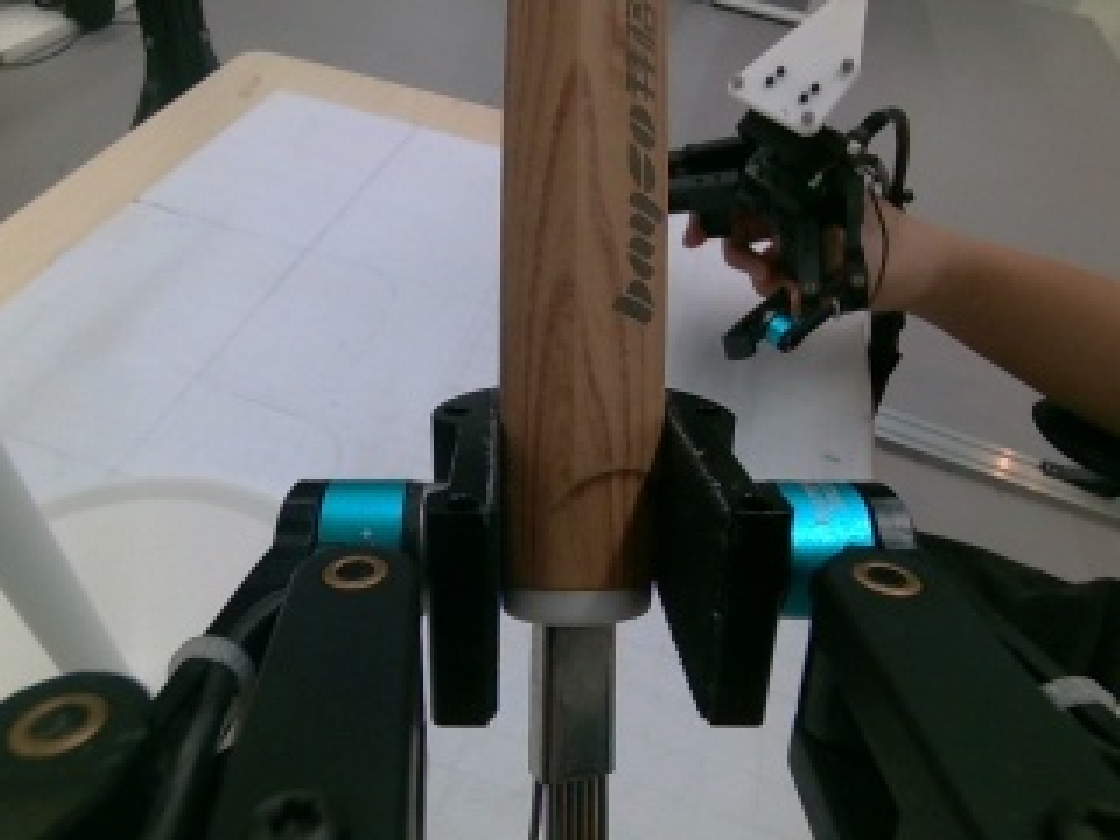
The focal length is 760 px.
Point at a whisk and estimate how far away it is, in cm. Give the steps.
Position in the image: (586, 295)
Opposite edges: (502, 420), (663, 420)
Apparent size = 663 - 502 = 161 px
Physical size: about 2.0 cm
Depth = focal length * physical size / apparent size = 760 * 2.0 / 161 = 9.4 cm
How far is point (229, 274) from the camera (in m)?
0.487
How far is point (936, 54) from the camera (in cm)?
281.9
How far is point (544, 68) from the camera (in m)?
0.092
